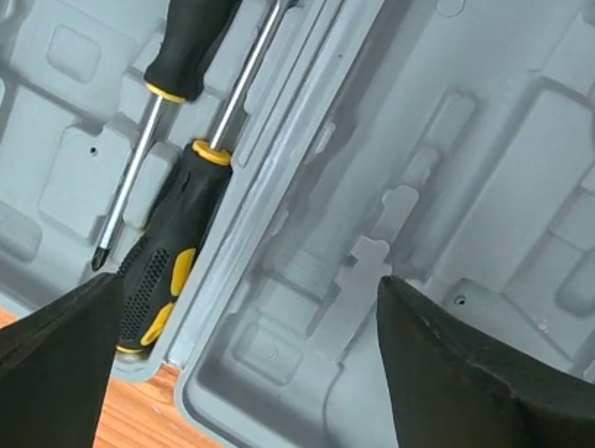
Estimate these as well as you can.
<question>Give an estimate of the distance between the grey case at (496, 163) and the surface at (557, 211). Use metres.</question>
<answer>0.024 metres</answer>
<question>Of the surface at (557, 211) and the surface at (18, 246), which one is farther from the camera?
Options: the surface at (18, 246) | the surface at (557, 211)</question>
<answer>the surface at (18, 246)</answer>
<question>is the surface at (250, 330) nearer to camera compared to the grey case at (496, 163)
Options: No | Yes</question>
<answer>No</answer>
<question>Q: distance between the surface at (141, 139) and the surface at (477, 303)?
Options: 0.280 metres | 0.127 metres</question>
<answer>0.127 metres</answer>
<question>Checking: how far is the surface at (367, 239) from my camera right now?
Options: 0.045 metres | 0.093 metres | 0.393 metres | 0.191 metres</question>
<answer>0.191 metres</answer>
<question>How distant is the surface at (367, 239) from the surface at (250, 330)?
Options: 0.023 metres | 0.038 metres | 0.062 metres</question>
<answer>0.062 metres</answer>
<question>How long would a straight line from the surface at (179, 109) to the surface at (18, 246) be?
Options: 0.182 metres | 0.096 metres</question>
<answer>0.096 metres</answer>
